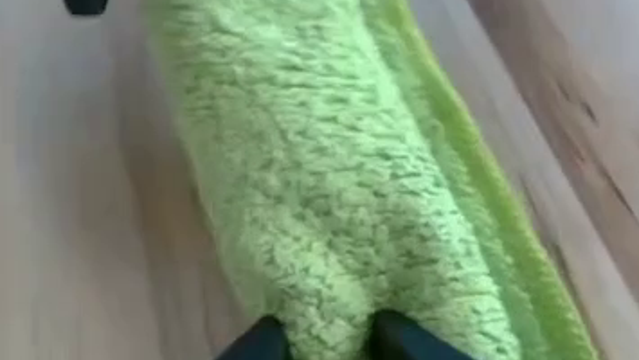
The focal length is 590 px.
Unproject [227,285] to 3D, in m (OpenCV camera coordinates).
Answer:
(-0.020, 0.023, 0.124)

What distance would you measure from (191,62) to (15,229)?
0.188 feet

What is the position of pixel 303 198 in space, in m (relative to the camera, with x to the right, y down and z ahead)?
(-0.003, 0.004, 0.109)

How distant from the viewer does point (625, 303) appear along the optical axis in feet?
0.393

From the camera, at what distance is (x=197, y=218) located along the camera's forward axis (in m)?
0.133

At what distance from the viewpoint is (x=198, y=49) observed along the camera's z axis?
0.126 metres

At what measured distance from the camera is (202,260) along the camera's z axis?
0.128 meters

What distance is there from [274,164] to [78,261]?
53mm

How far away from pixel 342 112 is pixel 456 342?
0.050 m

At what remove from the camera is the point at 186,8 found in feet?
0.434

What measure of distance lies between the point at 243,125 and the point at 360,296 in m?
0.041

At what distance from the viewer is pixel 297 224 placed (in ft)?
0.350

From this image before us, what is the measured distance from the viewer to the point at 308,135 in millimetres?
115

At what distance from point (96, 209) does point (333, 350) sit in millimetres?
72

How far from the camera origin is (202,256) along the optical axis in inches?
5.05

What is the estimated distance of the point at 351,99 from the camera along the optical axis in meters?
0.122

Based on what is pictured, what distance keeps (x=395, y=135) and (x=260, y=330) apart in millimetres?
48

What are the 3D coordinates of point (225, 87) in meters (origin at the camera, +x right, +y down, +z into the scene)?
(-0.020, -0.019, 0.121)
